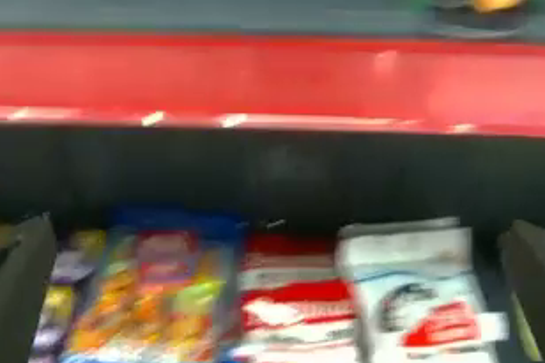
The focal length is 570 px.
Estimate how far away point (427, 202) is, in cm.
69.2
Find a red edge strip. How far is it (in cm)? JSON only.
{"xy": [6, 77], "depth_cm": 27.0}
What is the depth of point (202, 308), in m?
0.622
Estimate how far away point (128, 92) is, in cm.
26.8
